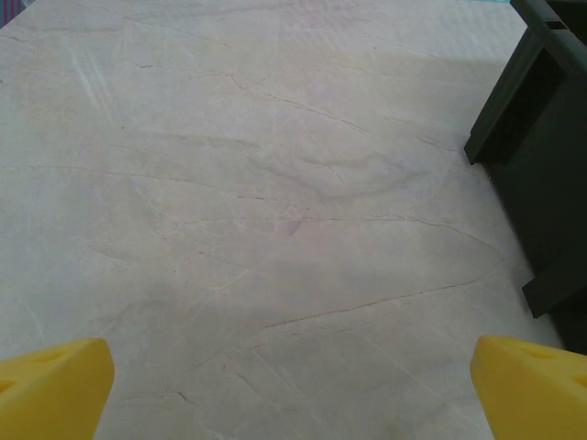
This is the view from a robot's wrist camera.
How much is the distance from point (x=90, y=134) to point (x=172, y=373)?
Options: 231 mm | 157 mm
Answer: 157 mm
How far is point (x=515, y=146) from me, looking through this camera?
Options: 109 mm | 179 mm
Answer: 179 mm
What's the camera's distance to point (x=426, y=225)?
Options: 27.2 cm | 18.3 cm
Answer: 18.3 cm
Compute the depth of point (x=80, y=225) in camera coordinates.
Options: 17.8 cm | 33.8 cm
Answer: 17.8 cm
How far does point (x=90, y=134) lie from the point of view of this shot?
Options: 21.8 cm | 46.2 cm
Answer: 21.8 cm
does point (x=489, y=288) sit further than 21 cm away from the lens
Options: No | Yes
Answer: No
